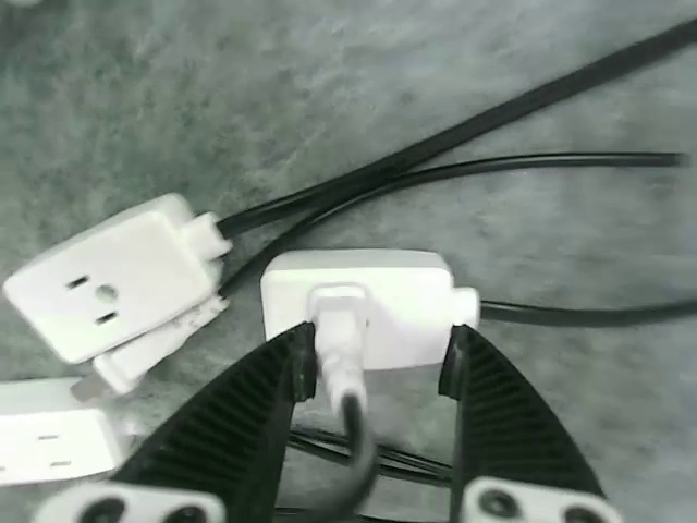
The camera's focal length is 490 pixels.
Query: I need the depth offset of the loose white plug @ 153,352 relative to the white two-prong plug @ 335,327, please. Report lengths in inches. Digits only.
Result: 1.0
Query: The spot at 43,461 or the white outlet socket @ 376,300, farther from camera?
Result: spot at 43,461
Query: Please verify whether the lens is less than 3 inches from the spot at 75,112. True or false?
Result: false
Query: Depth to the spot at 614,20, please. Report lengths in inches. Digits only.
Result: 4.2
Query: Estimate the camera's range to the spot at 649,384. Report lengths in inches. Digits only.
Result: 6.1
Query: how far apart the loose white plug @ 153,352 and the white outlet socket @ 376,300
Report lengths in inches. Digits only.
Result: 2.6
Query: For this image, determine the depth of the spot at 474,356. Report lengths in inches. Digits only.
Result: 4.5
